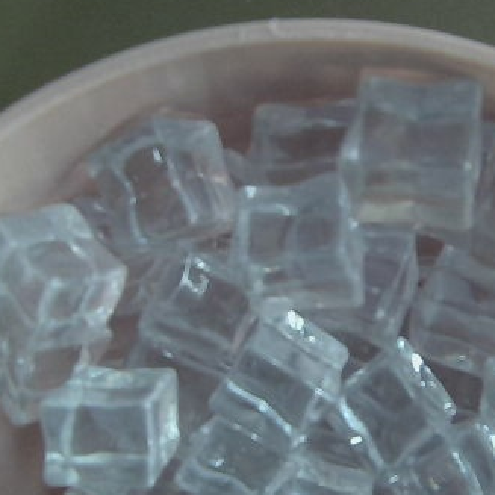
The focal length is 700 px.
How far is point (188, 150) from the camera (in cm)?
14.8
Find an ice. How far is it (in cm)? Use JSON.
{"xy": [410, 158], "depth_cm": 13.1}
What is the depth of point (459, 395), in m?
0.161
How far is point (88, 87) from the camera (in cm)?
11.8
